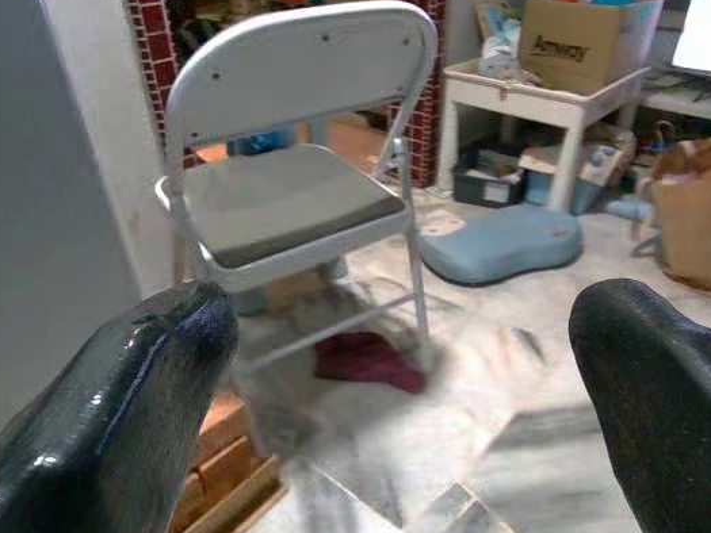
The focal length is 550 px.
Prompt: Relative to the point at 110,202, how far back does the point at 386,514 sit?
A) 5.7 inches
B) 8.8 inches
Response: B

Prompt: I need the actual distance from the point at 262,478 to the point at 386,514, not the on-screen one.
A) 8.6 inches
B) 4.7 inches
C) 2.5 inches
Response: A

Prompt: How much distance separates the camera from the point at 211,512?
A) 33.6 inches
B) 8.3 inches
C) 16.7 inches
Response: A

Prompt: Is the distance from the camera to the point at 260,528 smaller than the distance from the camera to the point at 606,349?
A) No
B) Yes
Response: A

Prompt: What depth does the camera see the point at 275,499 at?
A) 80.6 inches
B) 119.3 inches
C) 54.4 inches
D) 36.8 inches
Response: D

